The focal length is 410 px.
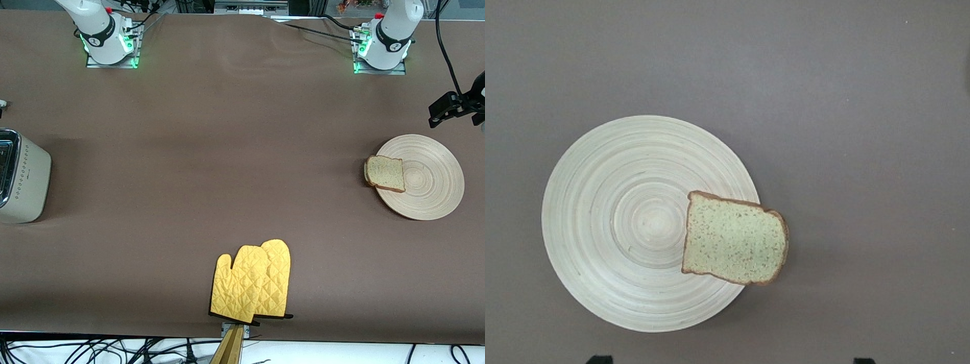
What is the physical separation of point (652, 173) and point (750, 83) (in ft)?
0.61

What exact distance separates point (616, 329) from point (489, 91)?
384mm

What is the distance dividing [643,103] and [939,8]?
0.42m

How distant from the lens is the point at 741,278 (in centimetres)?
53.3

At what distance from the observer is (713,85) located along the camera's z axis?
57.4cm

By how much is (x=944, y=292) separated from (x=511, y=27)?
0.72 m

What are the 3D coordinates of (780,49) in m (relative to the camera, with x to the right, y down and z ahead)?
(0.073, -0.180, 0.561)

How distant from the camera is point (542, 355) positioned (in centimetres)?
62.1

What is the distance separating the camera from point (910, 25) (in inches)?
21.45

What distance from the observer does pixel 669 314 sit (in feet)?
1.88

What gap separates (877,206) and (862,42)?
22.7cm

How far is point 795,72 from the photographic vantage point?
1.842 ft

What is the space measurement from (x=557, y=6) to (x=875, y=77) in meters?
0.44

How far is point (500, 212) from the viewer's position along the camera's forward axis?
0.61 metres

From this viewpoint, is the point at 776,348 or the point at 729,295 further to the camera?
the point at 776,348

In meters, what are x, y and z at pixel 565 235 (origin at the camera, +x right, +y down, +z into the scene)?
(-0.224, 0.075, 0.577)

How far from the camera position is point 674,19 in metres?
0.57

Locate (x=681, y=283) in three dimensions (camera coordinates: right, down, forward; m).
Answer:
(-0.066, 0.146, 0.580)

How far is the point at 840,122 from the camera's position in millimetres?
561
